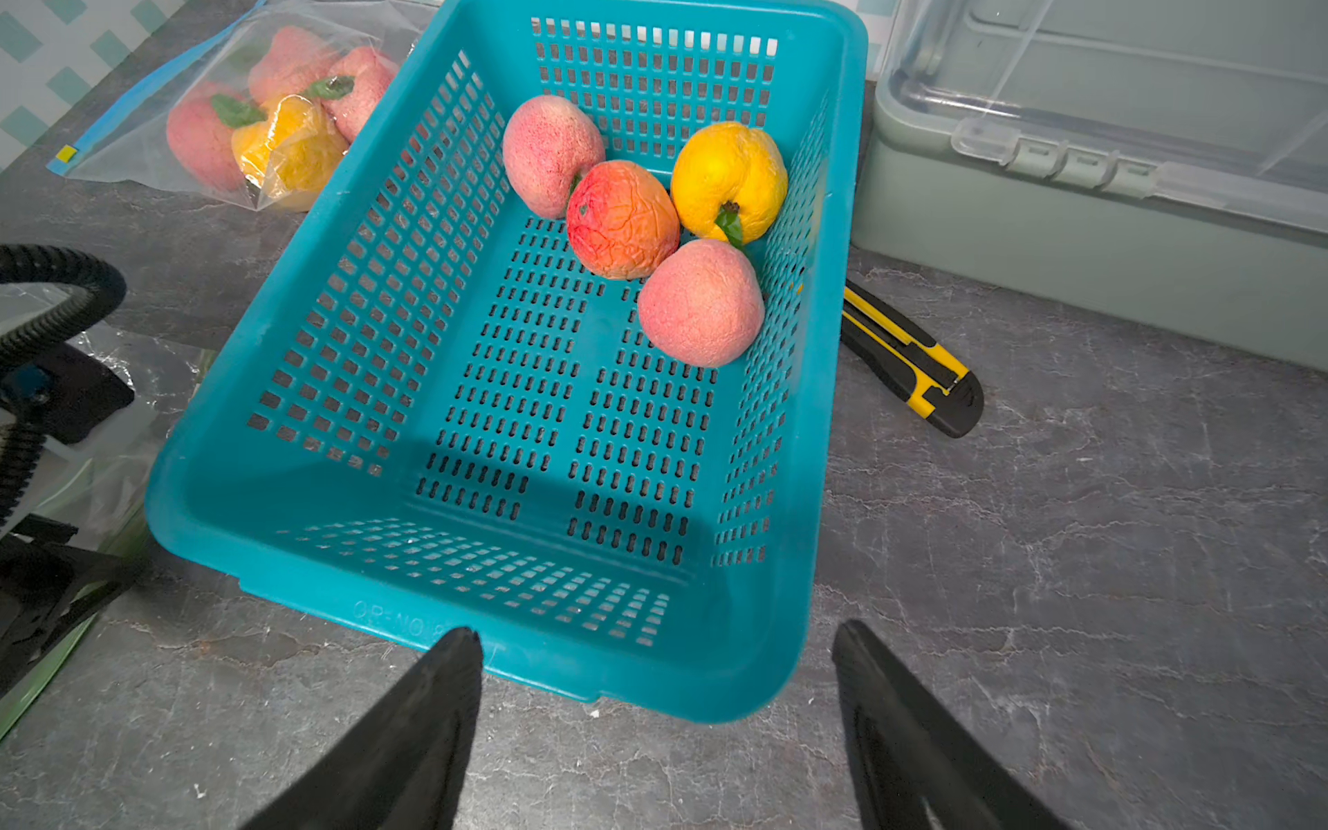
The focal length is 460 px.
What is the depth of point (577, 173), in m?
0.327
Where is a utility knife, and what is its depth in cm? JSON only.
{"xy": [913, 366], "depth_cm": 28.2}
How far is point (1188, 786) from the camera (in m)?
0.213
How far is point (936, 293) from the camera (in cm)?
32.0
